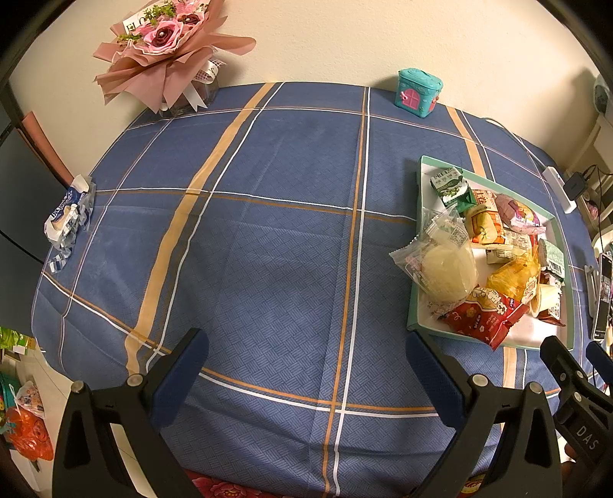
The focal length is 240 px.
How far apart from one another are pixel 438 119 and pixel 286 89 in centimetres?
33.1

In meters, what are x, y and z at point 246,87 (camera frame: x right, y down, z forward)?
(-0.141, -0.429, 0.444)

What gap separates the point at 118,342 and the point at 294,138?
382 mm

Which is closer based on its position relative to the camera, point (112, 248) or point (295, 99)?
point (112, 248)

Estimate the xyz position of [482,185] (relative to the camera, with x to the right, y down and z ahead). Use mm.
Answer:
(262, -114, 262)

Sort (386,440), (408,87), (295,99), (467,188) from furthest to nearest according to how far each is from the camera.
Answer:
(295,99)
(408,87)
(467,188)
(386,440)

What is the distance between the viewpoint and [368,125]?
33.8 centimetres

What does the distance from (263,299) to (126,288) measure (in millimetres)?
192

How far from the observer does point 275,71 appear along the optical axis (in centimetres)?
41.7

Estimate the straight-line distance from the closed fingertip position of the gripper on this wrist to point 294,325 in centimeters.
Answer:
9.1

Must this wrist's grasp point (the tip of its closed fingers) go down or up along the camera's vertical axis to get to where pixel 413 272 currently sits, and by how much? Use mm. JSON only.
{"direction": "up", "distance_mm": 27}

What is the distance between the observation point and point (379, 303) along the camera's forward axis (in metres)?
0.221

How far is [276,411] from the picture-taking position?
7.24 inches

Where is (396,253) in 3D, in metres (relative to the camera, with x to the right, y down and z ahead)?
(0.075, -0.008, 0.183)

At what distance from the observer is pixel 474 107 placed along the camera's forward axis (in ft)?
1.189

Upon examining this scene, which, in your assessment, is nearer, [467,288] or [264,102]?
[467,288]

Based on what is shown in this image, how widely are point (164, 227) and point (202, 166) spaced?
11.7 centimetres

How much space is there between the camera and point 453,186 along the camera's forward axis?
0.222 metres

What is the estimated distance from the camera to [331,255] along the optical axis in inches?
9.68

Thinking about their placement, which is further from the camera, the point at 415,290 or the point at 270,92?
the point at 270,92

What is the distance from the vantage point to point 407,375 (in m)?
0.189

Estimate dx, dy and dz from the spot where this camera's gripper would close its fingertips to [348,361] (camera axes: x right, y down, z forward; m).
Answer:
(0.040, 0.055, 0.070)

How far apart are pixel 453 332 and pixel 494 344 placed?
0.054 metres

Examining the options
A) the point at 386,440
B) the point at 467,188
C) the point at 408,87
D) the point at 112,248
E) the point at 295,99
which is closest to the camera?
the point at 386,440

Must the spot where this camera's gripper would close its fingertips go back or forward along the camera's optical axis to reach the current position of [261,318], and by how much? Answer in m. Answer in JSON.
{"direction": "forward", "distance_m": 0.091}

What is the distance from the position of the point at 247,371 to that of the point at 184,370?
135mm

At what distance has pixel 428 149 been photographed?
1.024 ft
